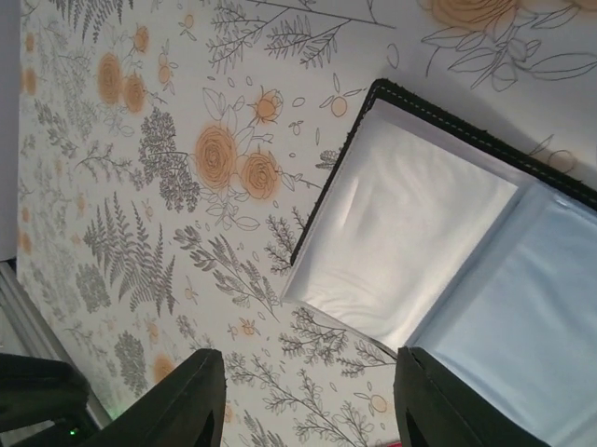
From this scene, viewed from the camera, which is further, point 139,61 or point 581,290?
point 139,61

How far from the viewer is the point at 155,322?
0.332m

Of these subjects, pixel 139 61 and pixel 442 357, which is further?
pixel 139 61

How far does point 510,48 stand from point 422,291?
0.322 ft

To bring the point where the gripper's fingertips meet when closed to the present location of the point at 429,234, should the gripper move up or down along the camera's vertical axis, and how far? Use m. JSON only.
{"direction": "up", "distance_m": 0.030}

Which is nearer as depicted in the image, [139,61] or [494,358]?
[494,358]

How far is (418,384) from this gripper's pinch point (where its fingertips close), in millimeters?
26

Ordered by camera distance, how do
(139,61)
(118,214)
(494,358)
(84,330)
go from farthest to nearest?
(84,330) → (118,214) → (139,61) → (494,358)

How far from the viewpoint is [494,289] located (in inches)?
5.60

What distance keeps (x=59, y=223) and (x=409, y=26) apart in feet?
1.367

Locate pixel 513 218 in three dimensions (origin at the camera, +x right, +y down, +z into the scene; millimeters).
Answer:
(76, -2, 139)

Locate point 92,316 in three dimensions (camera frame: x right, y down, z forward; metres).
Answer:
(-0.211, 0.095, 0.411)

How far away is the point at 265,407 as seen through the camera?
25.6 centimetres

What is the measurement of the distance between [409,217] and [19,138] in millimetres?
509

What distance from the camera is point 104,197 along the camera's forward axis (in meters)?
0.362

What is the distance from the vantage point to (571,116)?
13.4 cm

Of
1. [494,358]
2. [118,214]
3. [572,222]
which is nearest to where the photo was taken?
[572,222]

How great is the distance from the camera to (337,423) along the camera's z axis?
0.718 ft

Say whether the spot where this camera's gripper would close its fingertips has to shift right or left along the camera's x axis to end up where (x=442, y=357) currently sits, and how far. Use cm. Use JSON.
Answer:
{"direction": "right", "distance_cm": 5.4}

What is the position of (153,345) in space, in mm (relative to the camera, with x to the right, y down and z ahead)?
(-122, 103, 338)

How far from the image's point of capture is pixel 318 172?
20.6 centimetres

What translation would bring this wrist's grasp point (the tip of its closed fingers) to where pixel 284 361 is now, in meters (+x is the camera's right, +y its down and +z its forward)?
(-0.012, 0.048, 0.145)

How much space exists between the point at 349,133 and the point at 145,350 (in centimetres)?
27.2

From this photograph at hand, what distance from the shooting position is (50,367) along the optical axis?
0.087 metres

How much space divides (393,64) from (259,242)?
123mm

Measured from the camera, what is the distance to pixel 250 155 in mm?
236

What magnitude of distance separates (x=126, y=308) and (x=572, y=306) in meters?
0.341
